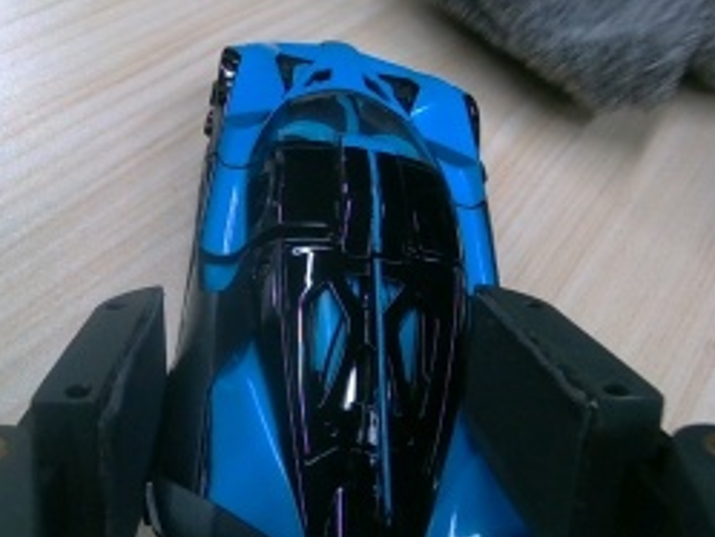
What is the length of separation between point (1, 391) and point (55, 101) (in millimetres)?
85

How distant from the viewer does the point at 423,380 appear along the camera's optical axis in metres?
0.091

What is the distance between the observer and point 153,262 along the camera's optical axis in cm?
14.1

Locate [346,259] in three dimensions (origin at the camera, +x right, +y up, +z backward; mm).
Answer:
(-2, 1, -97)

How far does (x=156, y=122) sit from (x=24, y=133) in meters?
0.035

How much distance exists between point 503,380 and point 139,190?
0.347ft

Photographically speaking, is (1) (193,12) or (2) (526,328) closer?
(2) (526,328)

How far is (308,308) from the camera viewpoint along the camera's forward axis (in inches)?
3.61

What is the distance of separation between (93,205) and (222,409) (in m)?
0.084

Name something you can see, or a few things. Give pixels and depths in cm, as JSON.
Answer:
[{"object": "grey cloth", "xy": [638, 15], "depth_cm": 20.1}, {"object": "blue toy car", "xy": [346, 340], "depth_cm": 9.0}]

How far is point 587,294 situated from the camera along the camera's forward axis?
17.4 centimetres

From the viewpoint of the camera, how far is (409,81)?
6.53 inches

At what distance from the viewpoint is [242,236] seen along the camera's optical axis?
102mm

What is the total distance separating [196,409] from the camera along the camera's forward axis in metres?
0.084

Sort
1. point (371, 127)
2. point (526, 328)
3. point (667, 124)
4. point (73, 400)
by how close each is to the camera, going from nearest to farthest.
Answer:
point (73, 400) < point (526, 328) < point (371, 127) < point (667, 124)

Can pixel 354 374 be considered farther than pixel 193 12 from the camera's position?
No

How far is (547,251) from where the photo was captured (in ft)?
0.589

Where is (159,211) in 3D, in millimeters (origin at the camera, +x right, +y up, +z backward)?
(-49, 14, -150)
